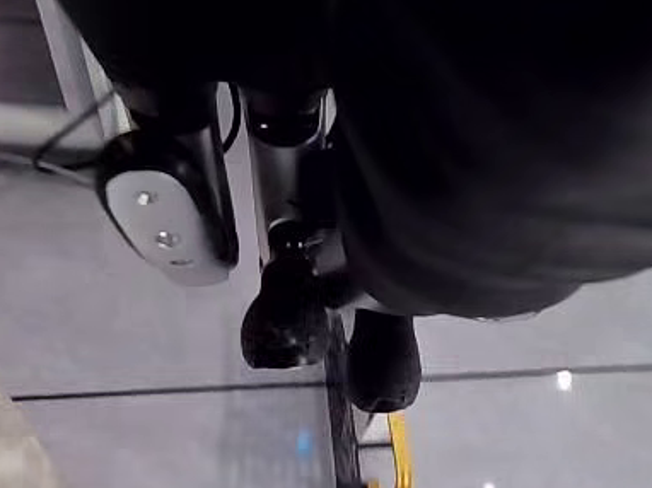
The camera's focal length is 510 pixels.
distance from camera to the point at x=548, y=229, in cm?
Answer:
6.3 cm
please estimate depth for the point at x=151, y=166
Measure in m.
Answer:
0.096 m
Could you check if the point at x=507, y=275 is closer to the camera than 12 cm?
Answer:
yes
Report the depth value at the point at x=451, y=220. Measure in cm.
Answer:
6.5 cm
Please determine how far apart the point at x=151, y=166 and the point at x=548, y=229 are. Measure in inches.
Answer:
2.7 in
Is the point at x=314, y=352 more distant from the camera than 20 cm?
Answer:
no
